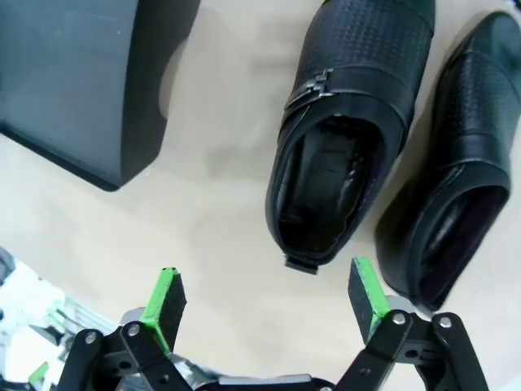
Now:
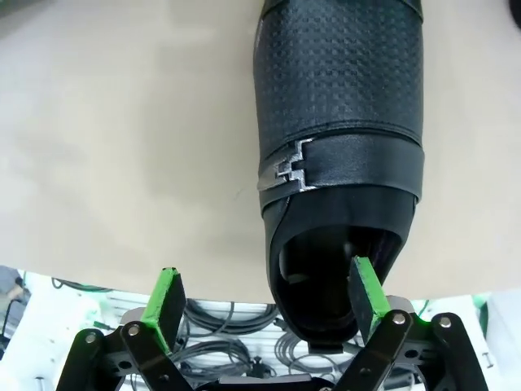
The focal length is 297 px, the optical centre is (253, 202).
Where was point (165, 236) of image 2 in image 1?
[128, 285]
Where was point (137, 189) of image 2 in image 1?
[120, 255]
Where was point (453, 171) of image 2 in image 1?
[297, 326]
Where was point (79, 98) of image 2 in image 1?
[99, 192]
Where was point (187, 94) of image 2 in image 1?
[157, 226]
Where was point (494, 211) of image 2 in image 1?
[329, 358]
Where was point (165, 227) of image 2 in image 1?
[130, 281]
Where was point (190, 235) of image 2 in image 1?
[142, 291]
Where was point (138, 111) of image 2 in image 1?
[130, 220]
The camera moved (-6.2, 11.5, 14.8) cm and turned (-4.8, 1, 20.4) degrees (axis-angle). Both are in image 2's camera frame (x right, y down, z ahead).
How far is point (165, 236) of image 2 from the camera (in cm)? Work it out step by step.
Match in image 1: (128, 285)
Lens distortion: too large to triangulate
Depth ≈ 25.8 cm
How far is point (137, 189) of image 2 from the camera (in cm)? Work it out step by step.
Match in image 1: (120, 255)
Lens distortion: too large to triangulate
Depth ≈ 23.8 cm
